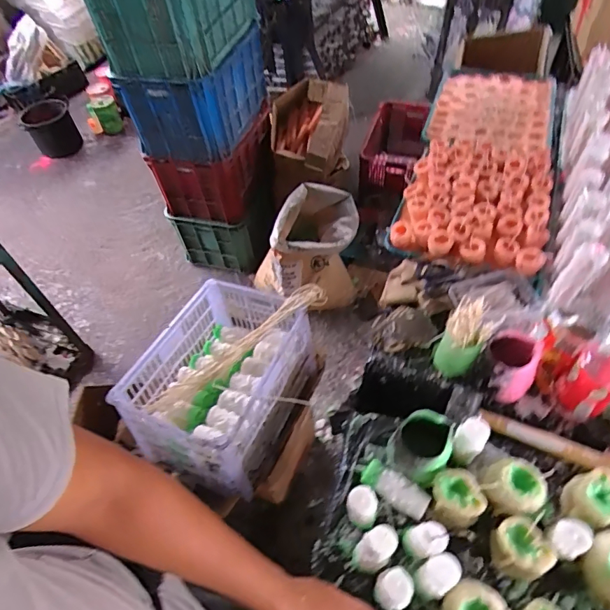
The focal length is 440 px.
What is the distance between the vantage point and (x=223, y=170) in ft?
4.762

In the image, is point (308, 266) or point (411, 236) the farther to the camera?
point (308, 266)

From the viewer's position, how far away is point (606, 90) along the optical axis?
41.27 inches

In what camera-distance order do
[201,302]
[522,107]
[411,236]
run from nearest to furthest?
[411,236]
[201,302]
[522,107]

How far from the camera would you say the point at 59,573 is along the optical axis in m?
0.370

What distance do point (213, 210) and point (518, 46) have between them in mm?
1253

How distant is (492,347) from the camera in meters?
0.761

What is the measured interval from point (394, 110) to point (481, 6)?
2.736ft

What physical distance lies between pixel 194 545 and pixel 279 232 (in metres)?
1.052

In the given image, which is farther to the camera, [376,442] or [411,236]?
[411,236]

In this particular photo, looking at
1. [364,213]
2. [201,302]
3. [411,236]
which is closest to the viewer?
[411,236]

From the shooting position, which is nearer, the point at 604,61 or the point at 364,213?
the point at 604,61

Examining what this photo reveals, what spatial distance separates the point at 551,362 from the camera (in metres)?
0.766

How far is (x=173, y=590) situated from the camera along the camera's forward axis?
49.5 cm

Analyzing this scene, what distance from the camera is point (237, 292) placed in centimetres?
109.0

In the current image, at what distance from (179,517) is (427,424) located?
0.386m

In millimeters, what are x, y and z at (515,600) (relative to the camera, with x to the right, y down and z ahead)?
(295, 414, 616)

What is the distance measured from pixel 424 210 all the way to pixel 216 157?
78.9cm

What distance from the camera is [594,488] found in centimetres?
62.4

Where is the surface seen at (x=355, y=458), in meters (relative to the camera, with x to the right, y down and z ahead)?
(0.084, 0.258, 0.739)

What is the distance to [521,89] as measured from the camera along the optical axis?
134.8cm

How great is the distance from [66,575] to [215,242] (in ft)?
4.729

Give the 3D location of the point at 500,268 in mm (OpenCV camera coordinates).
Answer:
(405, -76, 912)
